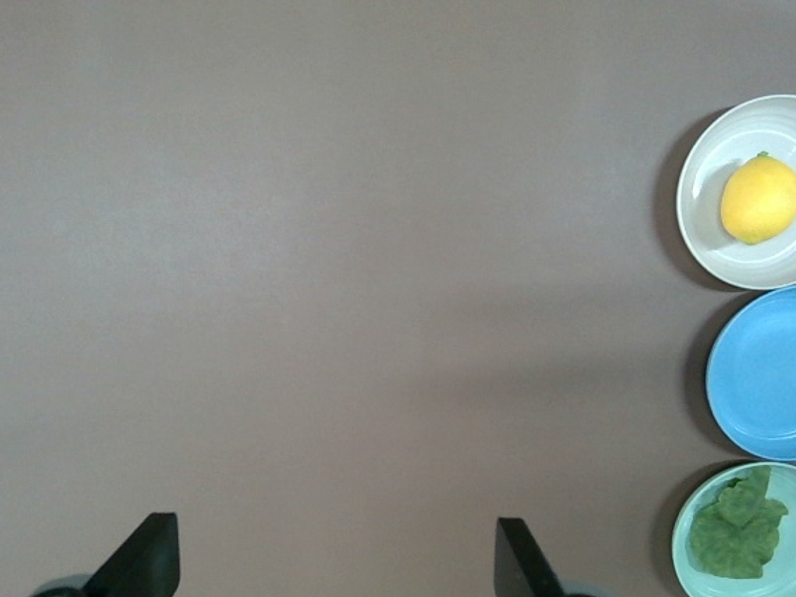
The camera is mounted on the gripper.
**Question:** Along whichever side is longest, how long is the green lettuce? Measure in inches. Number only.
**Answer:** 5.4

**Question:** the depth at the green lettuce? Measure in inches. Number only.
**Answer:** 24.8

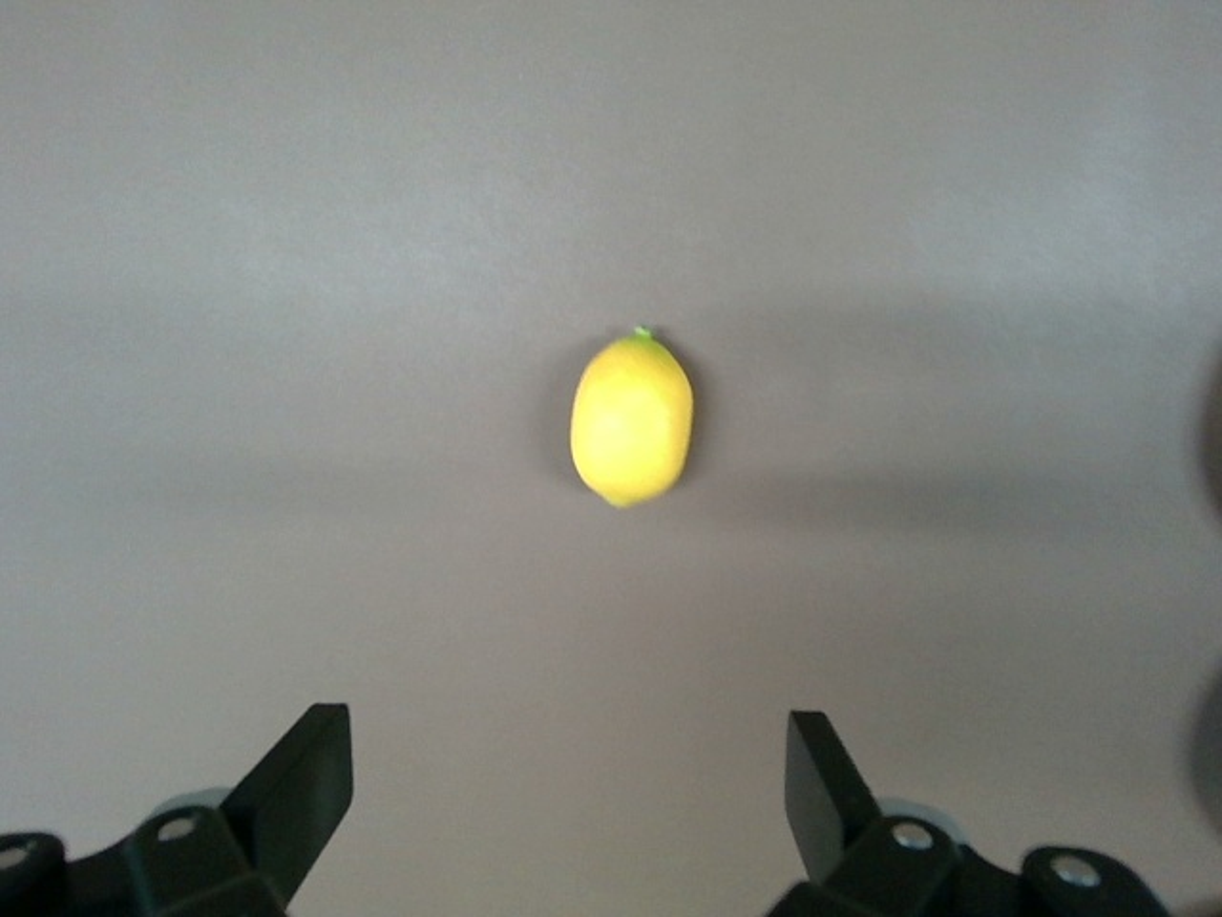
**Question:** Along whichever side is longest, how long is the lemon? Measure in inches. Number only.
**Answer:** 3.4

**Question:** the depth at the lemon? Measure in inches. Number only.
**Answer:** 14.3

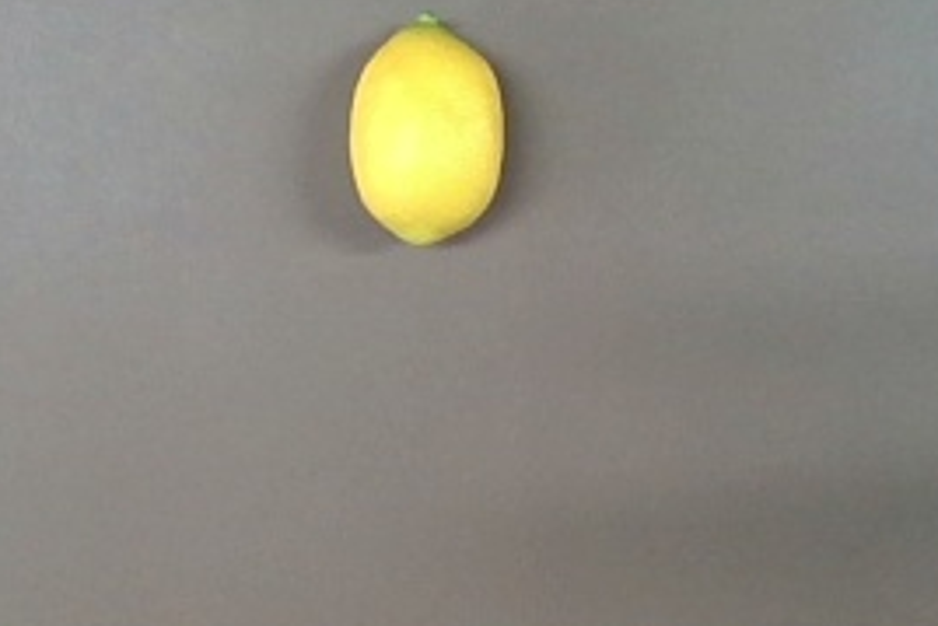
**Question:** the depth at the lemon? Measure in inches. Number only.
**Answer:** 20.7

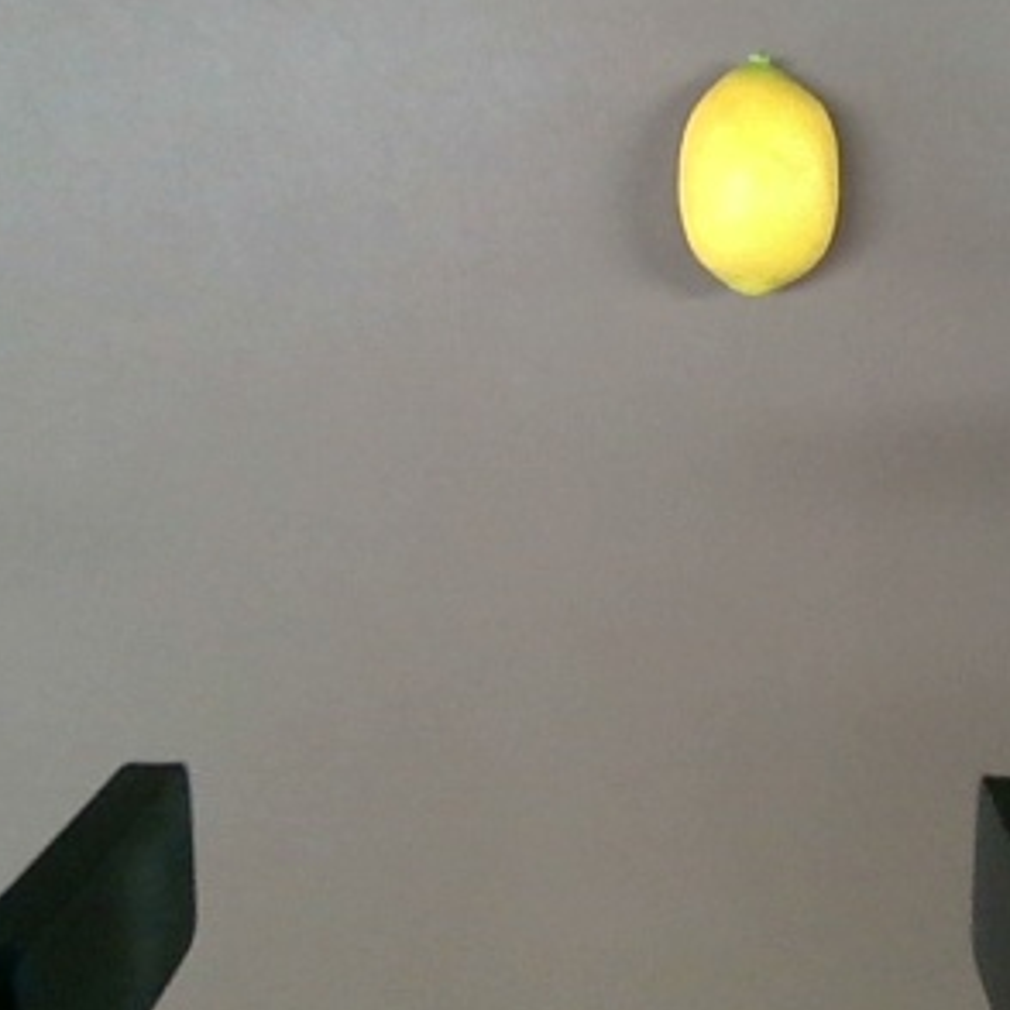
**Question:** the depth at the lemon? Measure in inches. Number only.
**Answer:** 19.3

